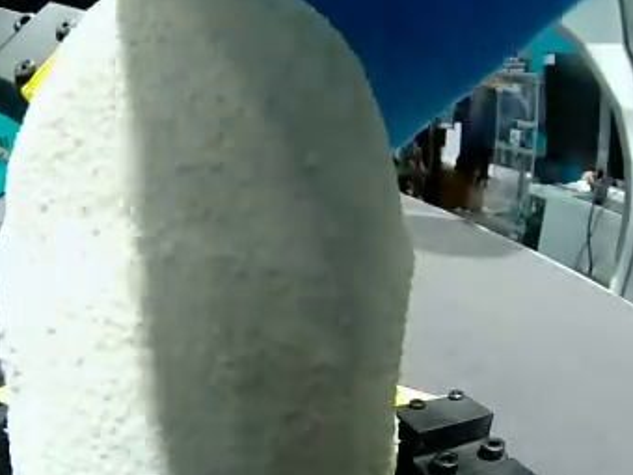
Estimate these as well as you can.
Q1. please estimate depth for the point at (417, 159)
(Unit: centimetres)
A1. It's about 315.0cm away.

Q2. Estimate the real-world distance between the point at (503, 397) and the point at (425, 241). (Unit: centimetres)
A2. About 22.9cm, straight-line.

Q3. Distance of the point at (220, 323) relative to the point at (417, 159)? (Unit: centimetres)
A3. The distance is about 328.9cm.

Q4. How much is the distance from the point at (525, 431) to the point at (464, 455)? (Unit: centimetres)
A4. About 9.8cm.

